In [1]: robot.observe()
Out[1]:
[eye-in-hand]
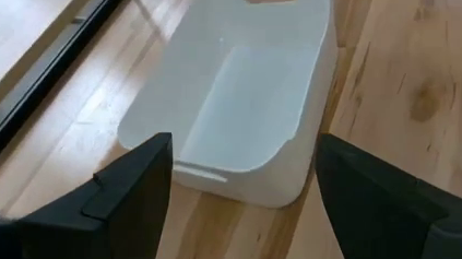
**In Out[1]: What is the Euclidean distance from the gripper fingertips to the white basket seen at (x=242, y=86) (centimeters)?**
26.5 cm.

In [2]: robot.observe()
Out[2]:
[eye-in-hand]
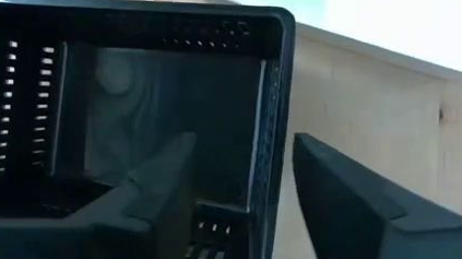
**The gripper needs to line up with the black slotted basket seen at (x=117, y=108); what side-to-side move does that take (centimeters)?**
7.2 cm left.

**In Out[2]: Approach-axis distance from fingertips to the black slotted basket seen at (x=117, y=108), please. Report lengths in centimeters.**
10.5 cm.

